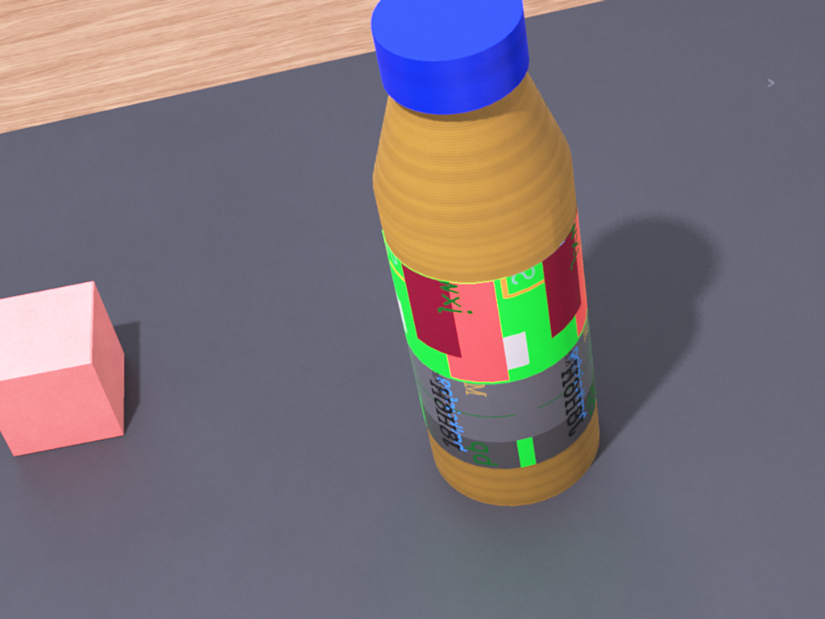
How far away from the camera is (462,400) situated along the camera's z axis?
0.362 metres

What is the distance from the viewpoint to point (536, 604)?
36.8cm

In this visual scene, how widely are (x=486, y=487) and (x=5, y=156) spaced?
22.0cm

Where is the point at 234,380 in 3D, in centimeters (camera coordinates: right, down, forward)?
(-4.8, 1.9, 43.1)

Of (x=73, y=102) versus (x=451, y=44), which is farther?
(x=73, y=102)

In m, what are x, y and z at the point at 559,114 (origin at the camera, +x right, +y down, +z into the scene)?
(0.045, -0.060, 0.487)

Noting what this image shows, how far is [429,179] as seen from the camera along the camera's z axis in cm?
31.8

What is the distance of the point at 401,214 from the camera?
0.327 meters

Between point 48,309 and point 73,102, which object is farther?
point 73,102

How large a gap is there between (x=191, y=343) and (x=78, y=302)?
38mm

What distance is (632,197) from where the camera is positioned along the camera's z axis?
457mm

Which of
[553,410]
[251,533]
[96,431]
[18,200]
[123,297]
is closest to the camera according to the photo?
[553,410]

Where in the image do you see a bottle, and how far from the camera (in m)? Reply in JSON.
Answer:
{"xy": [484, 250], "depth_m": 0.325}

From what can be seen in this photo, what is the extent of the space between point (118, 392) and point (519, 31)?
0.576ft

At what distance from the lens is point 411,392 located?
41.8 cm

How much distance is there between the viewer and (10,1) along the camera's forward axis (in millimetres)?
1850

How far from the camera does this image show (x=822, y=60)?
0.487 metres

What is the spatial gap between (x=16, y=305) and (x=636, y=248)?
0.559ft
